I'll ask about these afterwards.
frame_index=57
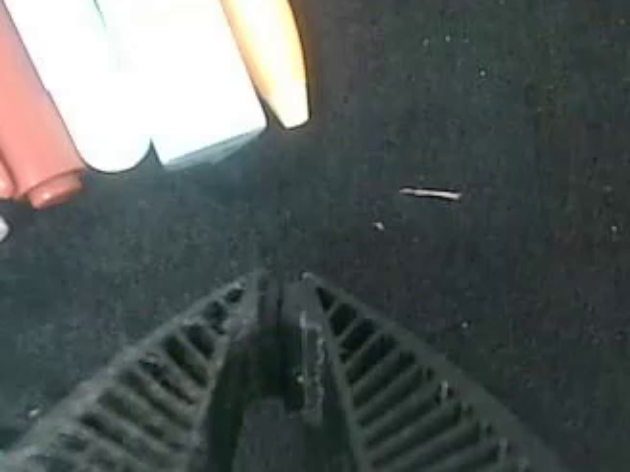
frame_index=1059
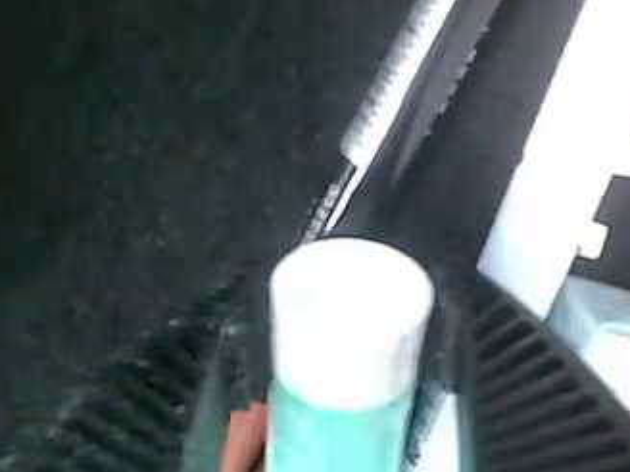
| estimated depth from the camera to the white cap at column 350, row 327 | 4.5 inches |
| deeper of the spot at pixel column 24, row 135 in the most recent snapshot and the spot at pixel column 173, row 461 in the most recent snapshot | The spot at pixel column 24, row 135 in the most recent snapshot |
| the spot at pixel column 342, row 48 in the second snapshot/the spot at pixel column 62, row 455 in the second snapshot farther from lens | The spot at pixel column 342, row 48 in the second snapshot |
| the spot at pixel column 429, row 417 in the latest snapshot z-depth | 5.4 inches |
